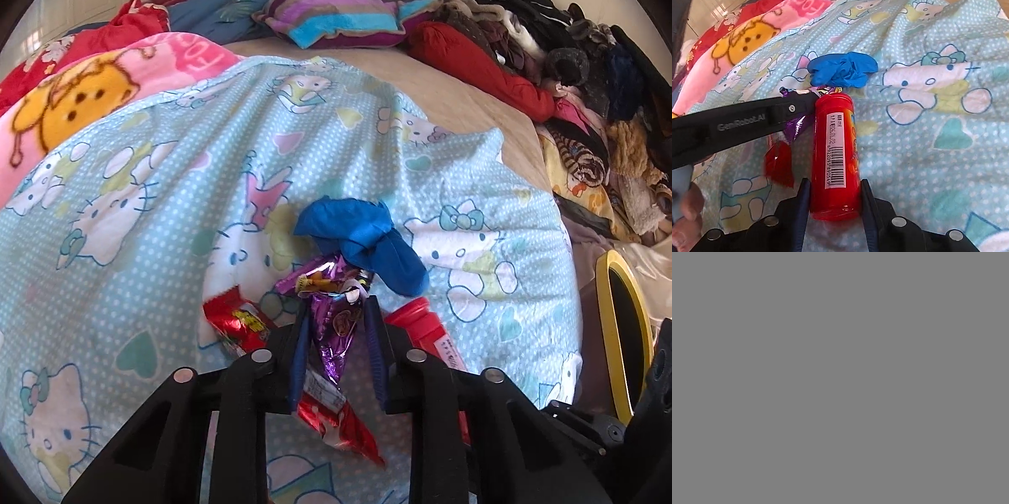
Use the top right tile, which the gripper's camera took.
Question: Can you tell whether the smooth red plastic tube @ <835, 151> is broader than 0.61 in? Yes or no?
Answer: yes

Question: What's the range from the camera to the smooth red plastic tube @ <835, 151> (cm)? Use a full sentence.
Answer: Along the camera's viewing axis, the smooth red plastic tube @ <835, 151> is 11.9 cm out.

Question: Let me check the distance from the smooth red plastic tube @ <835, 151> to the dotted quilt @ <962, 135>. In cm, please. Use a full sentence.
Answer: The smooth red plastic tube @ <835, 151> and the dotted quilt @ <962, 135> are 8.7 cm apart.

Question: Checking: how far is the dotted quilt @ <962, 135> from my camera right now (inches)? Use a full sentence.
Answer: In this image, the depth of the dotted quilt @ <962, 135> is roughly 4.4 in.

